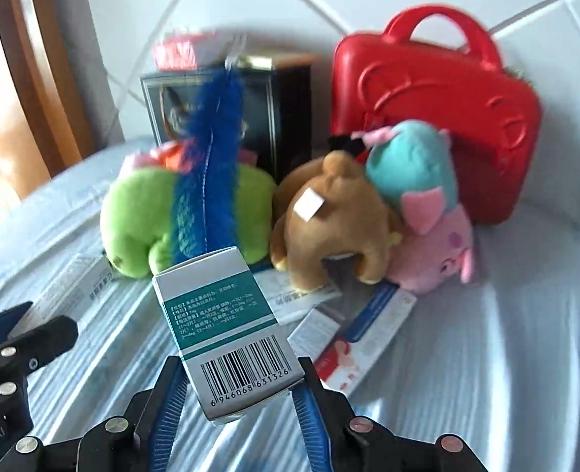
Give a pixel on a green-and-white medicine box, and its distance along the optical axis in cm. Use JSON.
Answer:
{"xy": [230, 337], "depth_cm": 9.7}

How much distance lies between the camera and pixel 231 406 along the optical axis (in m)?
0.084

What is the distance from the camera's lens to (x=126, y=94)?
625mm

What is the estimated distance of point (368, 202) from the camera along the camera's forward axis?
0.839 ft

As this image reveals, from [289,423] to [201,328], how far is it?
0.172m

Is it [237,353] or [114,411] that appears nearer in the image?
[237,353]

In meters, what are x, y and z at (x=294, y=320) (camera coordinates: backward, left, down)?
(-0.274, -0.005, 0.075)

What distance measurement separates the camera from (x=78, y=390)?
0.730 ft

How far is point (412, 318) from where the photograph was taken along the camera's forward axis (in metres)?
0.297

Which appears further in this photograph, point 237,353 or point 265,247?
point 265,247

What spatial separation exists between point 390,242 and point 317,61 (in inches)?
14.56

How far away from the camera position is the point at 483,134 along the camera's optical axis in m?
0.325

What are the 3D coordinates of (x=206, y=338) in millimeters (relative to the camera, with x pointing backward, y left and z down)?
(-95, 27, 33)

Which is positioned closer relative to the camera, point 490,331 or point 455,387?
point 455,387

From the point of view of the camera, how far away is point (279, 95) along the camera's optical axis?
0.399 meters

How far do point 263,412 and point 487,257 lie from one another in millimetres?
348

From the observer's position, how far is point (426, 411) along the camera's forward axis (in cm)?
22.3

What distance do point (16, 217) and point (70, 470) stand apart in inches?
26.05
